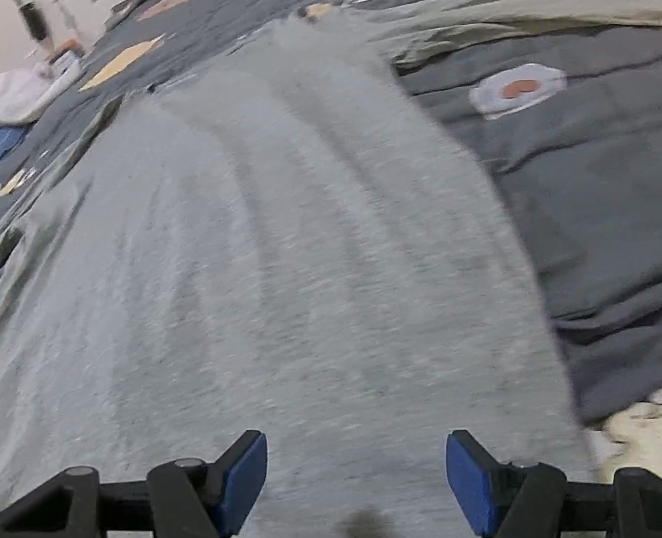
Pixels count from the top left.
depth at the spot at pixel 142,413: 9.8 inches
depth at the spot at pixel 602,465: 6.3 inches
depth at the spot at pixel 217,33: 28.0 inches
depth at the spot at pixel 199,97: 19.9 inches
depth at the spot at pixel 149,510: 3.2 inches
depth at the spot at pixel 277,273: 10.4 inches
